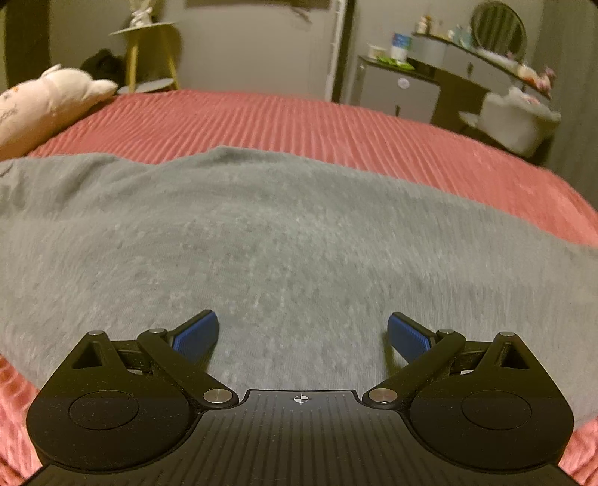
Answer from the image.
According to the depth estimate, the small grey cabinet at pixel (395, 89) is 1174 mm from the camera.
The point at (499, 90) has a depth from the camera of 1051 mm.
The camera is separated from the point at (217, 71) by 1545 mm.
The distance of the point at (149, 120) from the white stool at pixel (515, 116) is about 1449 mm.
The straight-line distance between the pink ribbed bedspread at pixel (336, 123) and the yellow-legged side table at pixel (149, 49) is 1909 mm.
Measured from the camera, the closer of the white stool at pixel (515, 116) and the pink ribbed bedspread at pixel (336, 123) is the pink ribbed bedspread.
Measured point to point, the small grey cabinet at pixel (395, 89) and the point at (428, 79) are 185 mm apart.
